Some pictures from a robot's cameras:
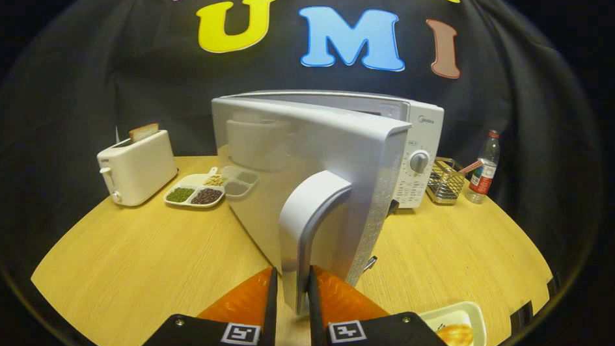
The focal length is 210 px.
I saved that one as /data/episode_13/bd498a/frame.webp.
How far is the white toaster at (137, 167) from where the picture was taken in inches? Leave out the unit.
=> 14.7
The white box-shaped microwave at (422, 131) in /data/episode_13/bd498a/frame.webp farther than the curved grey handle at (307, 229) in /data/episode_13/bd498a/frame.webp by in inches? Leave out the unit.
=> 8.5
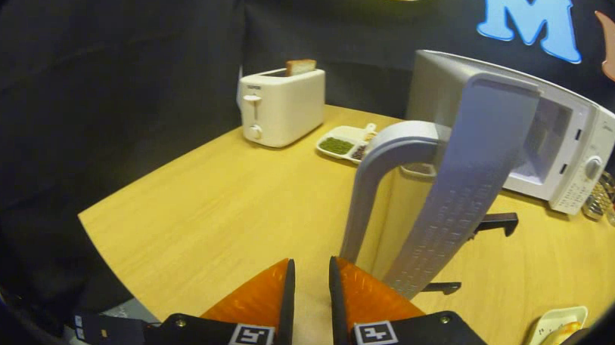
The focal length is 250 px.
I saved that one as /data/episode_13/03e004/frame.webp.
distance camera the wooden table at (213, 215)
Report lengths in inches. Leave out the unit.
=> 13.8
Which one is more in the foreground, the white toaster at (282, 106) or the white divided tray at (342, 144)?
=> white toaster
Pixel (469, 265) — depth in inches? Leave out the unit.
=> 9.4
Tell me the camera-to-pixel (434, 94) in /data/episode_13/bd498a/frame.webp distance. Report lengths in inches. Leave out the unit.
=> 24.4
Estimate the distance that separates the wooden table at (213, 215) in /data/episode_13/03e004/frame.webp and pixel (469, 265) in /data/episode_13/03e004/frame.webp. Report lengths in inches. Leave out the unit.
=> 14.3
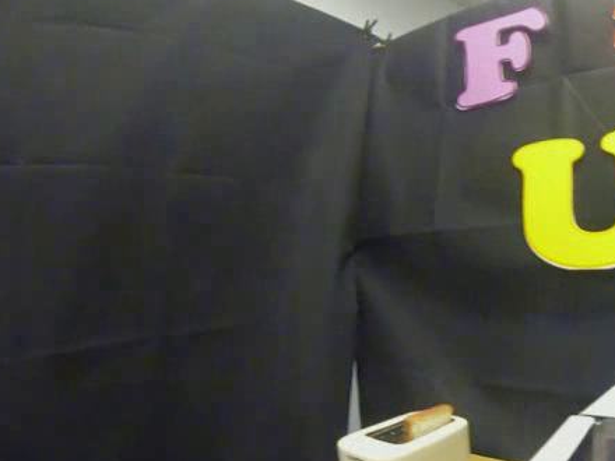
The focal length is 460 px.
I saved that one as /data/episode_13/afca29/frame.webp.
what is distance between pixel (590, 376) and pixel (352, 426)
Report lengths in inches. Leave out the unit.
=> 23.7
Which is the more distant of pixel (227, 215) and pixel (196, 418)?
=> pixel (227, 215)
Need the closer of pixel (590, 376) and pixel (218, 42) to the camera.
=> pixel (590, 376)
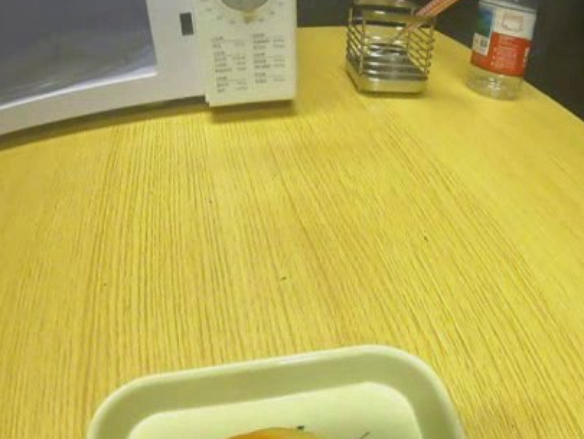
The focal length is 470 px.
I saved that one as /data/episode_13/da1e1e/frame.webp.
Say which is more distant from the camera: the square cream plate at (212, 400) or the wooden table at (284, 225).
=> wooden table
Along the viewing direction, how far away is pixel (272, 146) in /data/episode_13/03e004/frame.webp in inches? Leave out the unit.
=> 20.1
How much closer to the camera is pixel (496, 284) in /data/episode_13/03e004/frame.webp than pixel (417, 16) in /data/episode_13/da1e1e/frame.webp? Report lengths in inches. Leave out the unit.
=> 6.9
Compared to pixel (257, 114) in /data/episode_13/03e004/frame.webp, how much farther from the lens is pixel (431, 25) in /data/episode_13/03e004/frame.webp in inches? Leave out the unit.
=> 2.8
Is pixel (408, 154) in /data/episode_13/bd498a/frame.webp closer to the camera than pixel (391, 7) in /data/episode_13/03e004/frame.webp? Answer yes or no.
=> yes
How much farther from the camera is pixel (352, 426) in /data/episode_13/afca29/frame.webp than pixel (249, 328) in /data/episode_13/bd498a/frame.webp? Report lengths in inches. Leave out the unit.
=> 37.8
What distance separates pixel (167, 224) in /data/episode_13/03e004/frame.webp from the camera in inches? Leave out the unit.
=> 13.1
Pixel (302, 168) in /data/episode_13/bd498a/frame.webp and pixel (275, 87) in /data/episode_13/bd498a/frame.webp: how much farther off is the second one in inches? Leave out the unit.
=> 20.1
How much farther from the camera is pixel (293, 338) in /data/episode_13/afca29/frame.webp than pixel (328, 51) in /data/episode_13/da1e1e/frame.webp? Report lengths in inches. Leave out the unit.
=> 17.7
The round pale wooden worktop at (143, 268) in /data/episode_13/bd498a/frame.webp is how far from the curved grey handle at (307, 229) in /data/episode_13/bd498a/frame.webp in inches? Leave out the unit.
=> 13.0
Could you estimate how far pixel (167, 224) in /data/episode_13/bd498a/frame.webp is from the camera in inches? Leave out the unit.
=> 13.6
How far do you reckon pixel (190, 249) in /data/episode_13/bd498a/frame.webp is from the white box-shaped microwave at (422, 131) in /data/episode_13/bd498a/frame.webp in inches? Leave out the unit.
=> 17.8
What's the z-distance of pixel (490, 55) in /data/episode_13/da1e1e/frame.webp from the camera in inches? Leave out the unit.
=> 16.8
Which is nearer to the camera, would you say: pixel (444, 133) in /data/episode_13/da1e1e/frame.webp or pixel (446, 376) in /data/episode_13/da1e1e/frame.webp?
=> pixel (446, 376) in /data/episode_13/da1e1e/frame.webp
